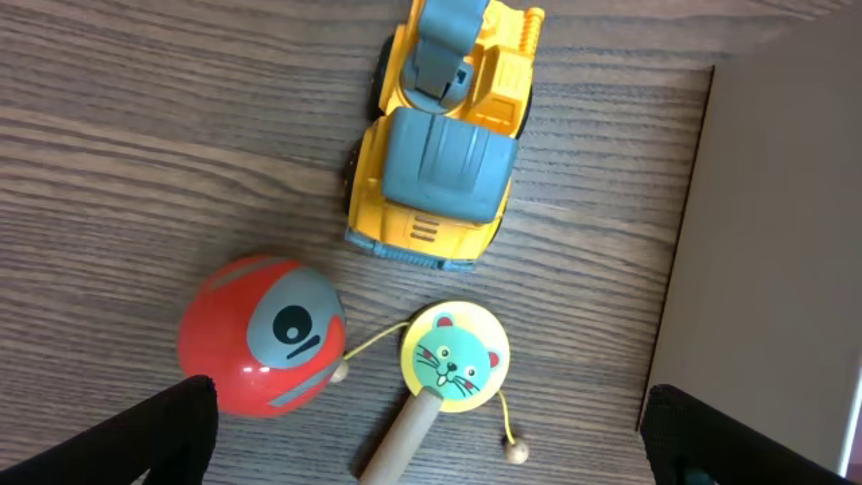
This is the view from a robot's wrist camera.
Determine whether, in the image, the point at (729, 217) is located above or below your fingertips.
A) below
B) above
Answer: B
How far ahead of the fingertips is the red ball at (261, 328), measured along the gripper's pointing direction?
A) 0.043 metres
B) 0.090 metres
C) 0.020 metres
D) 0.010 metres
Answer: A
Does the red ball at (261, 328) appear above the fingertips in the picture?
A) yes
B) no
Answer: A
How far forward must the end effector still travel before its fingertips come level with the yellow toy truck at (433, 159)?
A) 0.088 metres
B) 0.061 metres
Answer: B
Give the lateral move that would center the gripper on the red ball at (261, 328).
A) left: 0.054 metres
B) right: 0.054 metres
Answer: A
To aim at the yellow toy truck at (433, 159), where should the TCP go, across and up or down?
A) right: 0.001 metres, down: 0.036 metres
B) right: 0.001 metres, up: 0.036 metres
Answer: B
